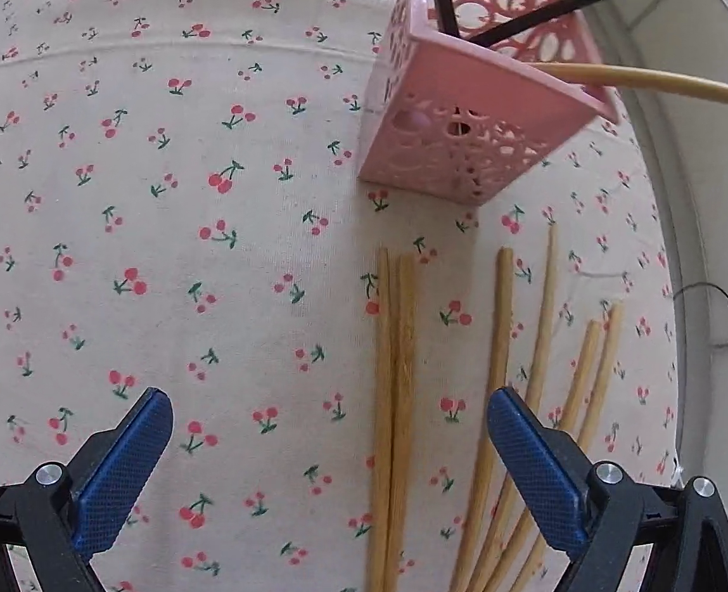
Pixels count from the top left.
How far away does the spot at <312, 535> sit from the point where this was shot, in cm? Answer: About 15.4 centimetres
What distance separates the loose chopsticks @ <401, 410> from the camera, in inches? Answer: About 6.6 inches
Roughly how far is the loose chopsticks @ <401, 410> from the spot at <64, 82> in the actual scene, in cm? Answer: About 26.3 centimetres
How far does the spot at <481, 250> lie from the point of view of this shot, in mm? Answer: About 195 millimetres
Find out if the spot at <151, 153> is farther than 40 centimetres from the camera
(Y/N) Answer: N
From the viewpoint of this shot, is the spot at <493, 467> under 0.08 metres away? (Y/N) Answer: N
